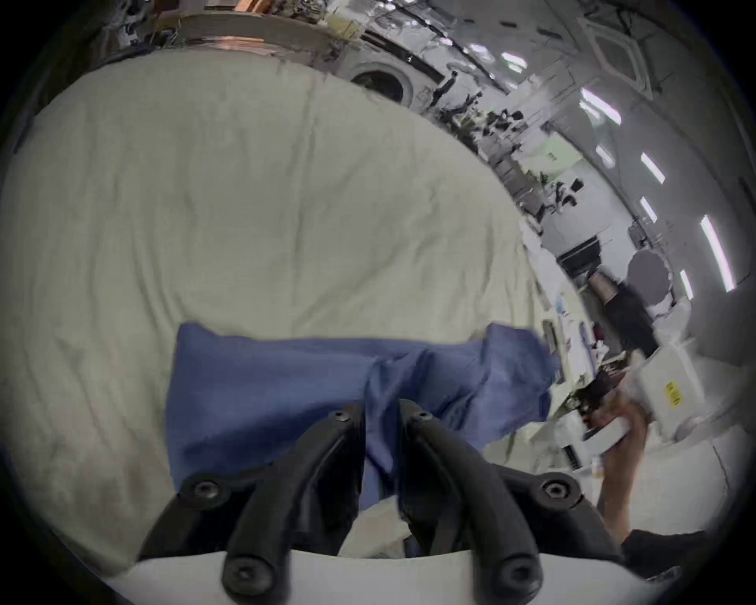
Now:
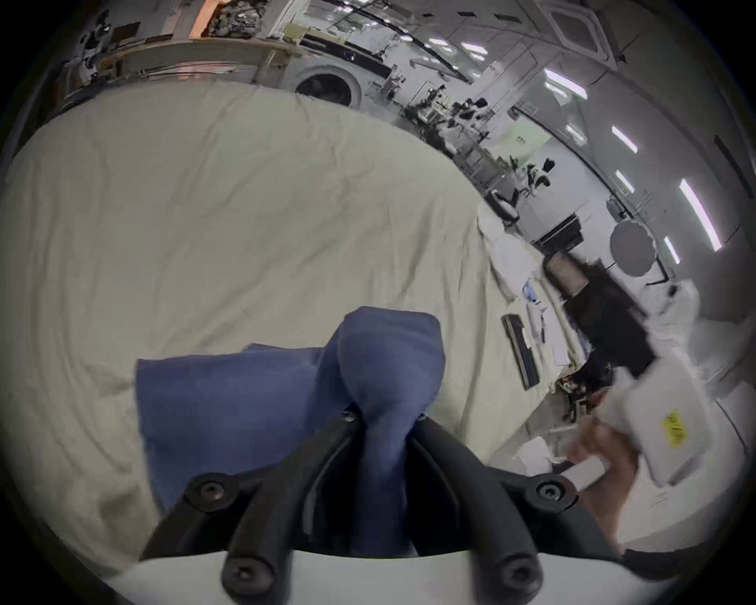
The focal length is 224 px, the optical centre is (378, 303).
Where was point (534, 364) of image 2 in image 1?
[562, 367]
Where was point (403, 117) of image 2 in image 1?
[437, 120]
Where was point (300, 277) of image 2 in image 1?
[421, 265]
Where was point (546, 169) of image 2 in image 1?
[574, 189]
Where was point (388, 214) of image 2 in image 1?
[465, 221]
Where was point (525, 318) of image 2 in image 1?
[557, 326]
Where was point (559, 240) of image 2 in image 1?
[578, 260]
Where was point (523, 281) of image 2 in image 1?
[555, 293]
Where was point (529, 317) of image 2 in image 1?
[560, 326]
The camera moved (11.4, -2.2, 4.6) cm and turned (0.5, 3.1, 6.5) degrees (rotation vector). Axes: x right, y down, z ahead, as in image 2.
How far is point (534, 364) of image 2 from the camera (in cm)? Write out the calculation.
Same point in image 1: (562, 367)
Lens distortion: too large to triangulate
Depth by eye ~ 39.4 cm
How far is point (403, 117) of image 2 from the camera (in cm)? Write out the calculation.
Same point in image 1: (437, 120)
Lens distortion: too large to triangulate
Depth by eye ~ 482.1 cm
